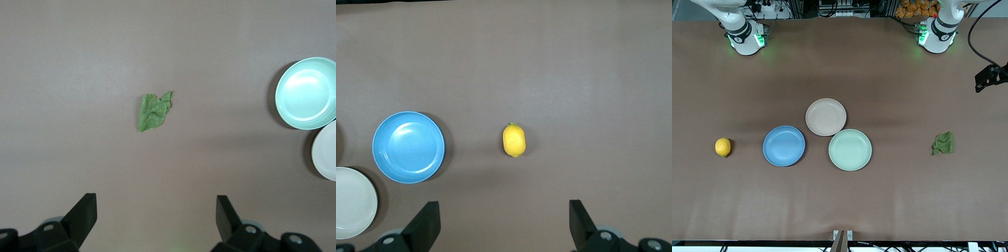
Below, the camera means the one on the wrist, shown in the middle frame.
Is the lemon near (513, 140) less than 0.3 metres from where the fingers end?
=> No.
